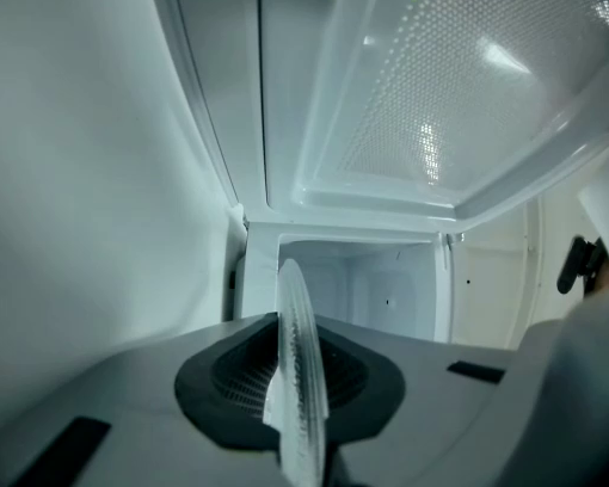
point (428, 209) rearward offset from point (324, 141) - 57 mm
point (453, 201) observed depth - 126 mm
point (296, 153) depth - 78 mm
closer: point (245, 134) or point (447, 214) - Point (245, 134)
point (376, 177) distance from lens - 103 mm
